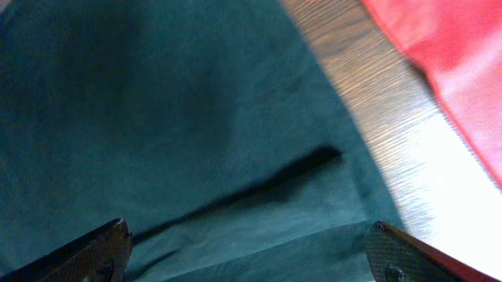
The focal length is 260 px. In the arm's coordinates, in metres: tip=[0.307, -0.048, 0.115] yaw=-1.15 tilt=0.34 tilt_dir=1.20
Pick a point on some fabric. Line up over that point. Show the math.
Fabric: at (178, 129)
Going straight down, the gripper lands at: (286, 155)
Gap right in the picture ~ -0.099 m
Gap up in the picture ~ 0.018 m
Picture right, in the arm's axes = (cos(yaw), sin(yaw)) = (cos(-1.15), sin(-1.15)) = (0.408, -0.913)
Picture up, in the arm's axes = (-sin(yaw), cos(yaw)) = (0.913, 0.408)
Move = gap right * picture right + gap up * picture up = -0.099 * (0.408, -0.913) + 0.018 * (0.913, 0.408) = (-0.024, 0.098) m
Target = tip + move = (0.307, -0.048) + (-0.024, 0.098) = (0.283, 0.050) m
Length of the move = sqrt((-0.024)**2 + 0.098**2) = 0.101 m
Lined up already (within 0.02 m)? 0.101 >= 0.02, so no
